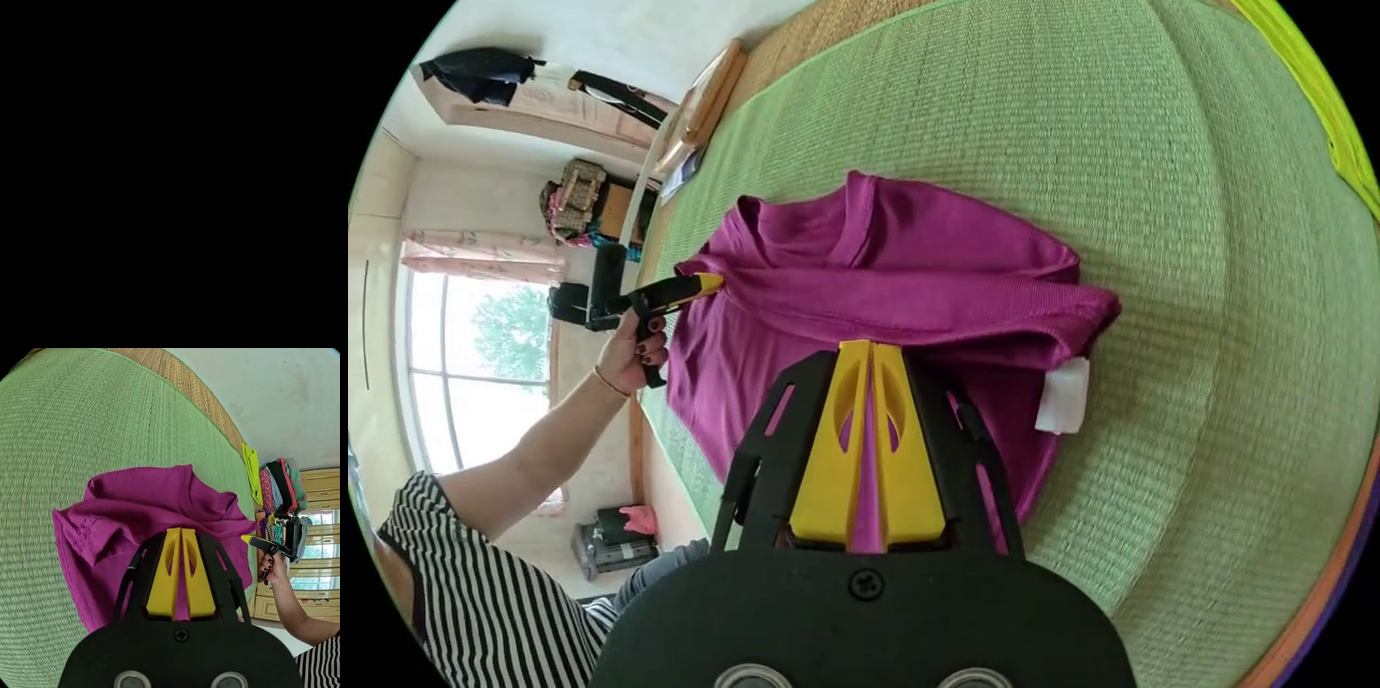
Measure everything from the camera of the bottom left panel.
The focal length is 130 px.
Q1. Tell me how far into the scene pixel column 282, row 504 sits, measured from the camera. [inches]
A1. about 38.7 inches

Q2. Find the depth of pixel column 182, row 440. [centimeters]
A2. about 28.0 centimeters

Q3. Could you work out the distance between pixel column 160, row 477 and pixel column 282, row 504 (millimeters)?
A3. about 1325 millimeters

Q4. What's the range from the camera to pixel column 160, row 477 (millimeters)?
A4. about 195 millimeters

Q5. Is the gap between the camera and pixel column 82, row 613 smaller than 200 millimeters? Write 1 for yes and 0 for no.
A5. 1

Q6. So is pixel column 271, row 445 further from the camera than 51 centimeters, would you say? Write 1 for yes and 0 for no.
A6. 1

